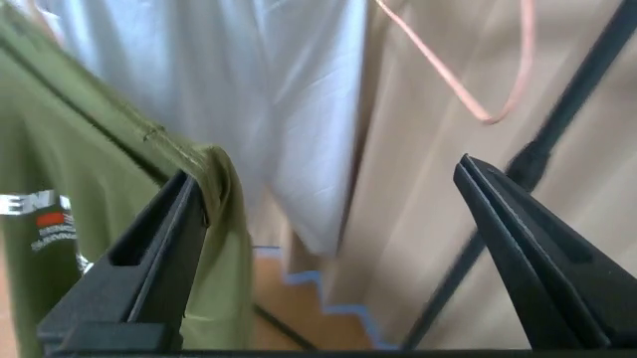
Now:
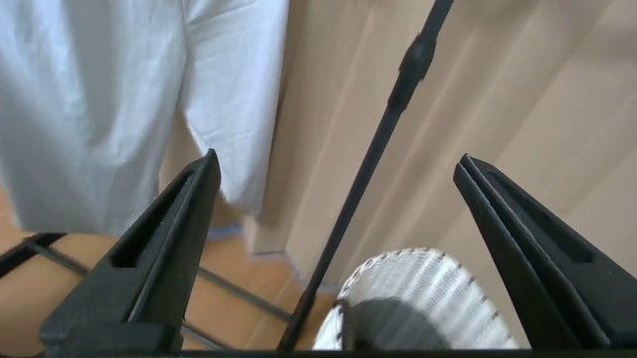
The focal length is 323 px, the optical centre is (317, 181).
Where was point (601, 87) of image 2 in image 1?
out of view
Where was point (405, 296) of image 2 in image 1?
out of view
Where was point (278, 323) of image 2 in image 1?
out of view
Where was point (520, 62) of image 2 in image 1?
out of view
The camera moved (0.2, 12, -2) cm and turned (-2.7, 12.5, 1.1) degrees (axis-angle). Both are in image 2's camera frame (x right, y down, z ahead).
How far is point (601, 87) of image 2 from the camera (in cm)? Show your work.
Same point in image 1: out of view, so can't triangulate
Depth by eye ≈ 53.2 cm
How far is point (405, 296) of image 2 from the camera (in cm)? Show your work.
Same point in image 1: out of view, so can't triangulate
Depth by eye ≈ 67.0 cm
